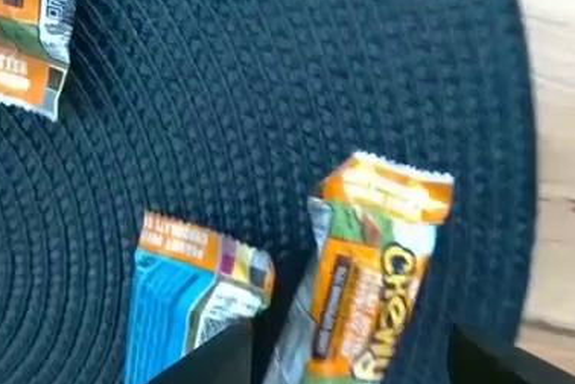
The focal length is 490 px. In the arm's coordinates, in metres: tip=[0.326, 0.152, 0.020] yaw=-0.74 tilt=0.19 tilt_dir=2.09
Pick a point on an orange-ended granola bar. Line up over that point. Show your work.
Orange-ended granola bar: pixel (350, 325)
Where the gripper would land: (351, 340)
Gap right in the picture ≈ -0.001 m
Gap up in the picture ≈ 0.004 m
Picture right, in the arm's axes = (cos(yaw), sin(yaw)) = (cos(-0.74), sin(-0.74)) = (0.738, -0.674)
Picture up, in the arm's axes = (-sin(yaw), cos(yaw)) = (0.674, 0.738)
Move = gap right · picture right + gap up · picture up = -0.001 · (0.738, -0.674) + 0.004 · (0.674, 0.738) = (0.002, 0.004) m
New position = tip + move = (0.326, 0.152) + (0.002, 0.004) = (0.328, 0.156) m
Distance to move = √(0.002² + 0.004²) = 0.004 m
Lined up before moving (within 0.02 m)? 0.004 < 0.02, so yes
